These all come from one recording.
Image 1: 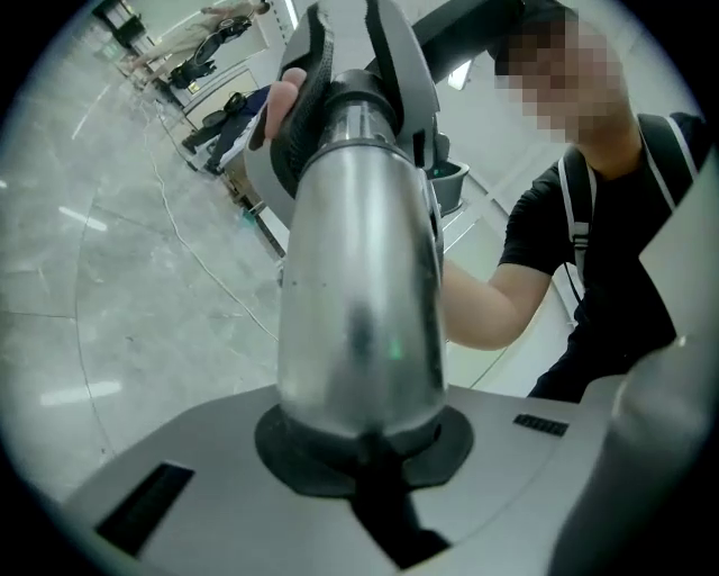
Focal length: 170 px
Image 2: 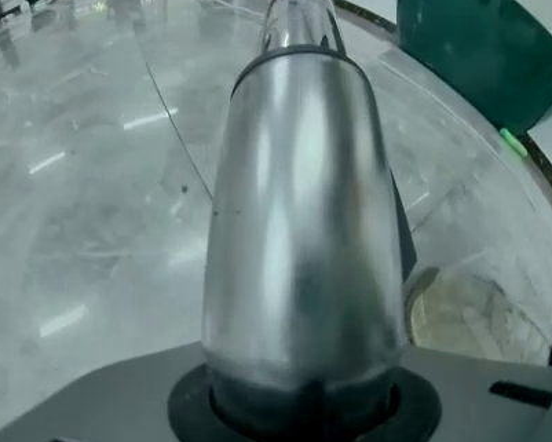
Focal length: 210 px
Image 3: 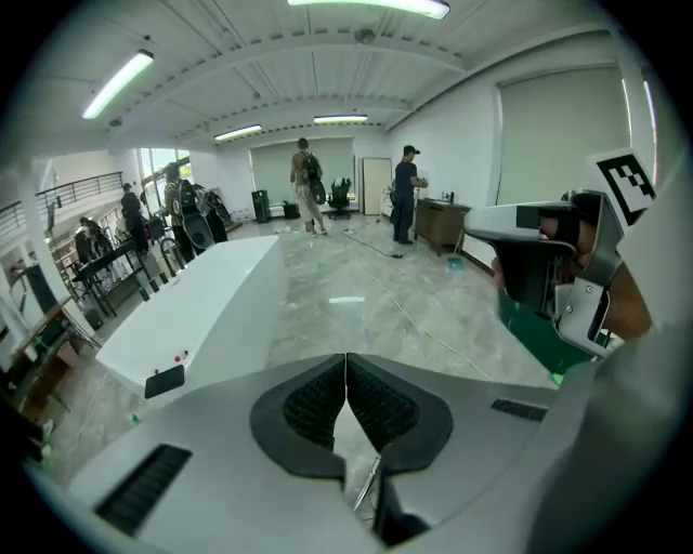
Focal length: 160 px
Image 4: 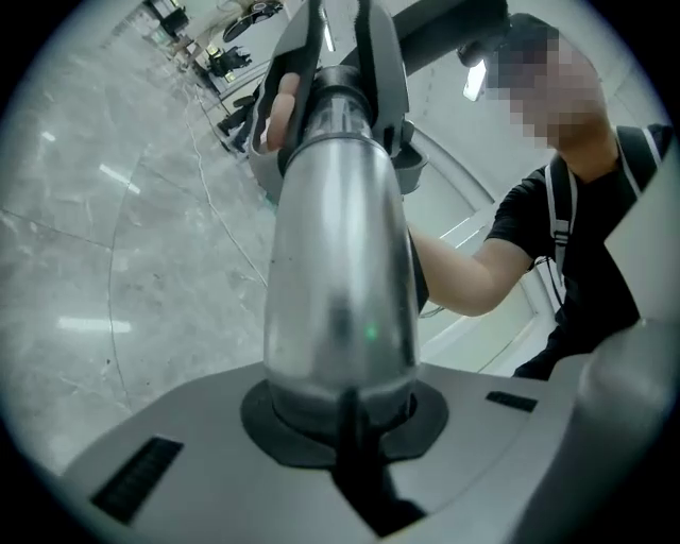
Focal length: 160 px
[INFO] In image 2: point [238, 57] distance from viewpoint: 33.8 cm
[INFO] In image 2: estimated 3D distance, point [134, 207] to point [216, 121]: 13.8 cm
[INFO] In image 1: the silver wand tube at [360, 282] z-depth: 7.7 cm
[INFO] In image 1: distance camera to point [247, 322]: 65.8 cm
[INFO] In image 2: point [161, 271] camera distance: 14.6 cm
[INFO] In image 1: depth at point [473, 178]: 196.8 cm
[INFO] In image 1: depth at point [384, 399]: 7.0 cm
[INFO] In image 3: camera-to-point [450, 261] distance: 208.0 cm
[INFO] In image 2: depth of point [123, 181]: 17.6 cm
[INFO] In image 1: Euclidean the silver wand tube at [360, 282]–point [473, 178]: 297.3 cm
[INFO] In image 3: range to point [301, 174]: 263.4 cm
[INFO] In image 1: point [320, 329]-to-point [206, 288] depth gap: 46.9 cm
